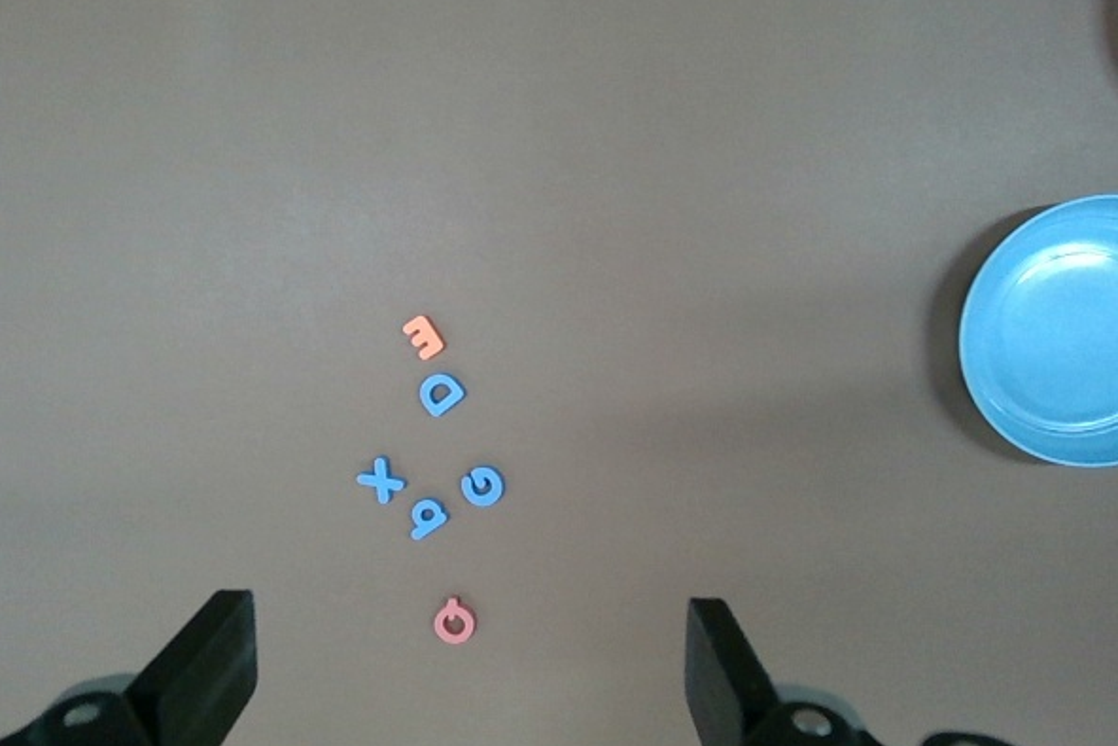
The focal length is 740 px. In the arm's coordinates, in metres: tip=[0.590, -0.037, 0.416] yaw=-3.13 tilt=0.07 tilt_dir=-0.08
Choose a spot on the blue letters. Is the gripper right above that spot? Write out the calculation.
Blue letters: pixel (424, 512)
Where the gripper would land: (541, 388)
Gap right in the image ≈ -0.098 m
Gap up in the image ≈ -0.100 m
Image right, in the arm's axes = (cos(yaw), sin(yaw)) = (cos(-3.13), sin(-3.13)) = (-1.000, -0.012)
Image up, in the arm's axes = (-sin(yaw), cos(yaw)) = (0.012, -1.000)
Move = gap right · image right + gap up · image up = -0.098 · (-1.000, -0.012) + (-0.100) · (0.012, -1.000) = (0.097, 0.101) m
Target = tip + move = (0.590, -0.037) + (0.097, 0.101) = (0.687, 0.064) m
Length of the move = √(0.097² + 0.101²) = 0.140 m
Lined up (within 0.02 m)? 0.140 ≥ 0.02, so no
